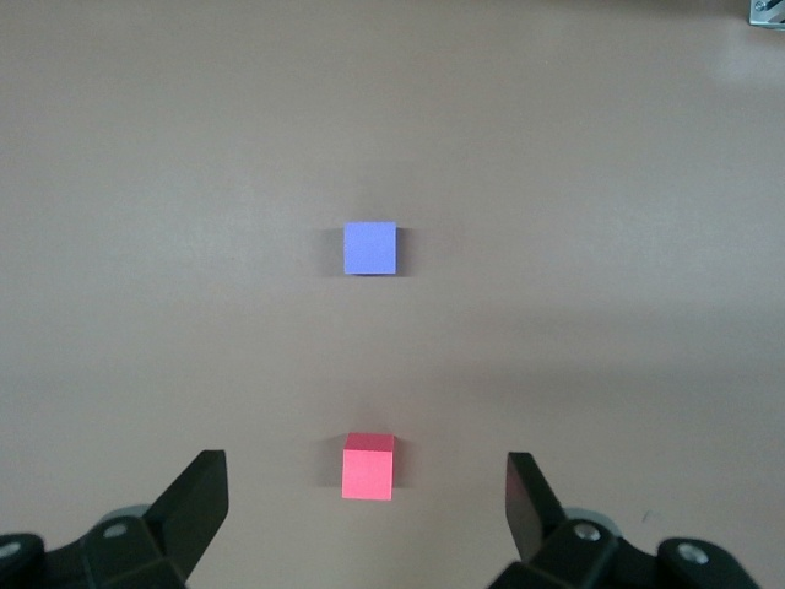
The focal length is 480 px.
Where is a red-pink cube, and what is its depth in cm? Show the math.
Location: (366, 450)
Edges: (366, 498), (369, 433)
Size in the image = √((369 - 366)² + (498 - 433)²) = 65 px
Actual size ≈ 7.9 cm
Depth = focal length · actual size / size in the image = 480 · 7.9 / 65 = 58.3 cm
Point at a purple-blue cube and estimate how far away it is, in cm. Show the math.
Location: (369, 239)
Edges: (370, 222), (370, 274)
Size in the image = 274 - 222 = 52 px
Actual size ≈ 6.0 cm
Depth = focal length · actual size / size in the image = 480 · 6.0 / 52 = 55.4 cm
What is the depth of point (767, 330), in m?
0.625
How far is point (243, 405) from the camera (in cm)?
63.1
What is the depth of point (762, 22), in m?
0.592
